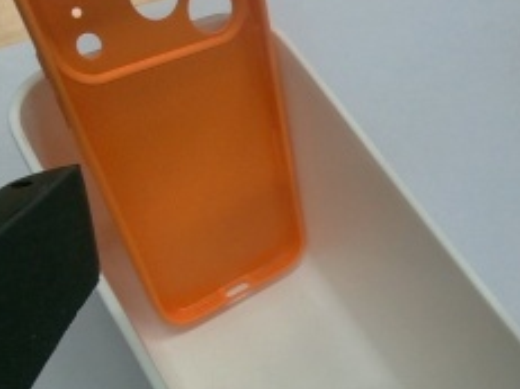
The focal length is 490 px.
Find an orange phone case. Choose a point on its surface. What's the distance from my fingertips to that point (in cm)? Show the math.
Where the fingertips would meet: pixel (318, 206), depth ≈ 10.8 cm
Orange phone case: pixel (169, 136), depth ≈ 17.6 cm
Forward = object depth − fingertip depth = 17.6 − 10.8 = 6.8 cm
Right of the fingertips ≈ -5.1 cm
Down from the fingertips ≈ -2.8 cm
Distance = √(forward² + right² + down²) = √(6.8² + (-5.1)² + (-2.8)²) = 8.9 cm
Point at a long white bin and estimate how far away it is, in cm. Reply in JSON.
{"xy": [449, 329], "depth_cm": 16.8}
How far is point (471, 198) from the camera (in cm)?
27.6
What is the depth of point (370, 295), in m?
0.207
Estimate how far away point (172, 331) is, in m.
0.214
